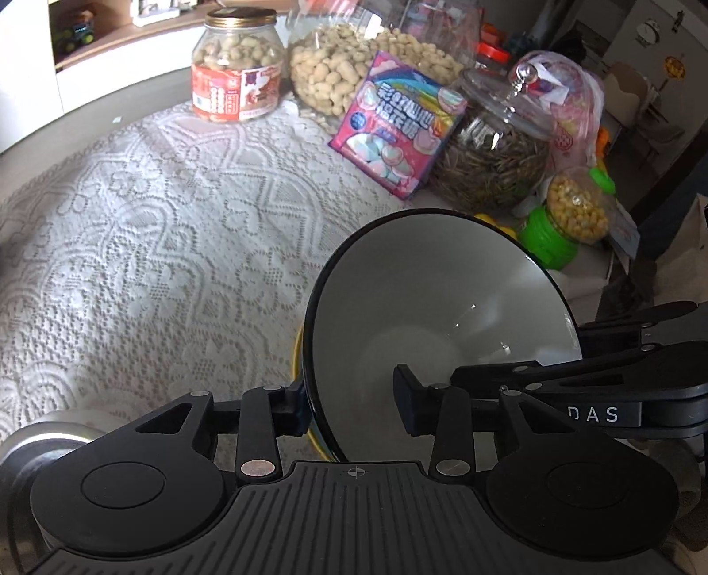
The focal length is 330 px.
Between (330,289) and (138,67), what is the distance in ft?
5.284

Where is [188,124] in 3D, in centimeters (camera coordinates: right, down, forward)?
(-21.1, -21.1, 34.2)

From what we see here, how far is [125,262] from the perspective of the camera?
0.230 meters

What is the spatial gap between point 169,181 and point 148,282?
0.395 ft

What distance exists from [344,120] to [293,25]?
156 mm

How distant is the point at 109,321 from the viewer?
202mm

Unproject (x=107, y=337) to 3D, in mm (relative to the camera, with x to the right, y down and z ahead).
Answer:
(-186, 34, 196)

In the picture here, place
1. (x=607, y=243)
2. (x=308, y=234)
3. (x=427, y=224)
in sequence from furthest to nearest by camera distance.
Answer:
(x=607, y=243) → (x=308, y=234) → (x=427, y=224)

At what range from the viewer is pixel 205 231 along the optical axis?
0.268 meters

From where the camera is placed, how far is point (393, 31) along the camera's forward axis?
0.315m

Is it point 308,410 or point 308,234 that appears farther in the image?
point 308,234

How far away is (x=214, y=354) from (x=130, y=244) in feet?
0.433

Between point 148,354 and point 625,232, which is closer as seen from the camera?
point 148,354

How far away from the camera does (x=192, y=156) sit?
31.4cm

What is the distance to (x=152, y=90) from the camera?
1.047 meters

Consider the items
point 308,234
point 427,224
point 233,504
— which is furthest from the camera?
point 308,234

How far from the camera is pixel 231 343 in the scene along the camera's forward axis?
0.736ft

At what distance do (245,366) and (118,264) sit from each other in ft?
0.475

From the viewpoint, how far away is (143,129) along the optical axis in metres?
0.320

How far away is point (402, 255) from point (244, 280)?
0.149 metres

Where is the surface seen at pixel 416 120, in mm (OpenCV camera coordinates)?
(64, -180, 311)

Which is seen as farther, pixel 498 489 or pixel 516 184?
pixel 516 184

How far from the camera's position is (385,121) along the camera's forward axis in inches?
13.10
